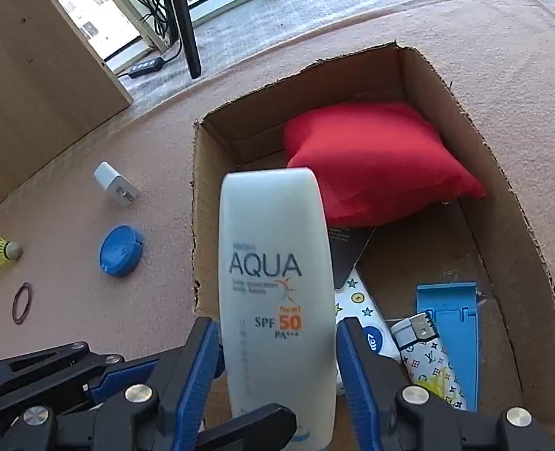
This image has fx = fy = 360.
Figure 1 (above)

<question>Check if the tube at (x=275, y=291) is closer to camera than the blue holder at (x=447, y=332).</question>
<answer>yep</answer>
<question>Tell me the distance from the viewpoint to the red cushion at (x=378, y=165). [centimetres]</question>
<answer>17.6</answer>
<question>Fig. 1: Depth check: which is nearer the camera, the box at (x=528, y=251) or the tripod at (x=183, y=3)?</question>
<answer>box</answer>
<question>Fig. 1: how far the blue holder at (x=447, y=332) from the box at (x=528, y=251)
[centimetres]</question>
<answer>6.5</answer>
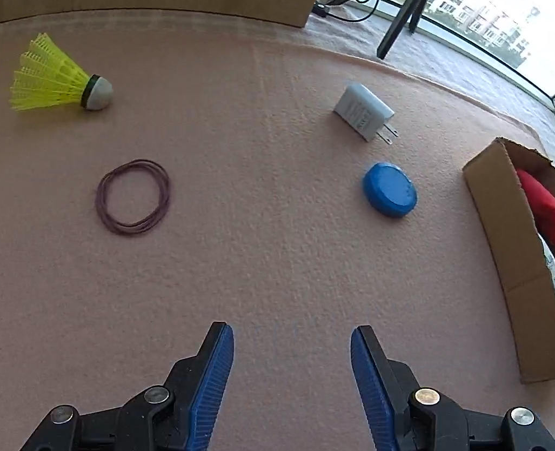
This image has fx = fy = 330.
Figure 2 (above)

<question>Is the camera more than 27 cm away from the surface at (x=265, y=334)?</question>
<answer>nope</answer>
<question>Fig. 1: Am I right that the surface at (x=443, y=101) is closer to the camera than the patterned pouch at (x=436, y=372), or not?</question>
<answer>nope</answer>
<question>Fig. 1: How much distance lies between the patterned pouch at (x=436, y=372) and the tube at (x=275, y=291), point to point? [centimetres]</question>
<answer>11.0</answer>
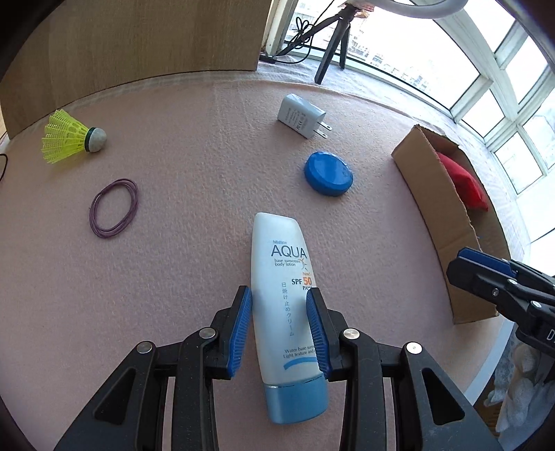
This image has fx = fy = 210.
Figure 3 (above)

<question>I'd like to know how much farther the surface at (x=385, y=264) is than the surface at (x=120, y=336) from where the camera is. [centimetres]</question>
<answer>7.7</answer>
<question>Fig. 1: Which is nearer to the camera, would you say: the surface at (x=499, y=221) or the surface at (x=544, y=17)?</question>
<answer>surface at (x=499, y=221)</answer>
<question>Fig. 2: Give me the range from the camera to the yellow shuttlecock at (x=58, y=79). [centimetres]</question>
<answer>18.3</answer>
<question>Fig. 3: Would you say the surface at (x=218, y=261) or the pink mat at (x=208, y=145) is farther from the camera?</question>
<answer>pink mat at (x=208, y=145)</answer>
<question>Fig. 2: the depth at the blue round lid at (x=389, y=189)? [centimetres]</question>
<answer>26.0</answer>
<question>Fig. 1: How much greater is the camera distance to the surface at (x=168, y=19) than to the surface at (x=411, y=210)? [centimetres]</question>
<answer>25.4</answer>
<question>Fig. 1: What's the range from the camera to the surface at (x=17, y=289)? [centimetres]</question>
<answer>38.6</answer>
